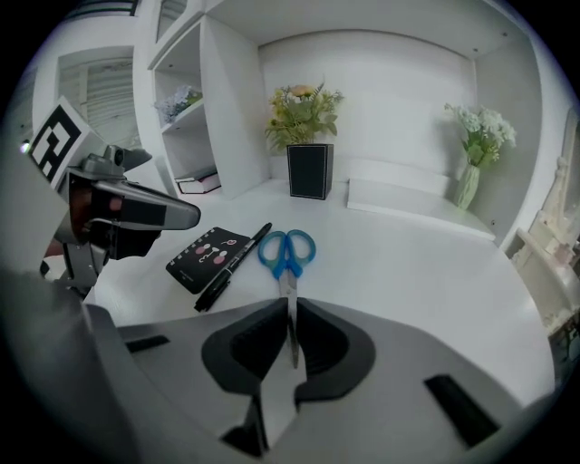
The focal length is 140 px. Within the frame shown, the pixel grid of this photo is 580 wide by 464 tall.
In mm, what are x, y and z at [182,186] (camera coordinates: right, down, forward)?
(-387, -161, 392)

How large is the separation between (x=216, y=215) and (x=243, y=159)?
19.1cm

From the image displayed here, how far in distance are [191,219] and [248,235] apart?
0.09 metres

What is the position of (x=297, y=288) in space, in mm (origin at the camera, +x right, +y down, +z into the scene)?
(5, 57, 132)

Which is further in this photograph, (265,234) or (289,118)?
(289,118)

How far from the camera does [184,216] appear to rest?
0.11m

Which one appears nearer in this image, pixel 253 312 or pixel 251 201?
pixel 253 312

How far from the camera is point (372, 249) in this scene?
167 mm

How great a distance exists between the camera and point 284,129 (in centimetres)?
30.1

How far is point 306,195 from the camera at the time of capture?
311mm

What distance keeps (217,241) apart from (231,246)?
0.090ft

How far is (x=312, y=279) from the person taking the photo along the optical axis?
138 mm

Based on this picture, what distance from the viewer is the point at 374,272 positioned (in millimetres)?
138

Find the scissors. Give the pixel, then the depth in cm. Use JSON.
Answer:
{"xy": [286, 258], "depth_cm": 16.2}

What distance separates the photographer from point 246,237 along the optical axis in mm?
188

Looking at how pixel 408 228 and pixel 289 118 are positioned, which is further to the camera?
pixel 289 118

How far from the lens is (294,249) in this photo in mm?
174

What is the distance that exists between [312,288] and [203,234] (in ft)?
0.66
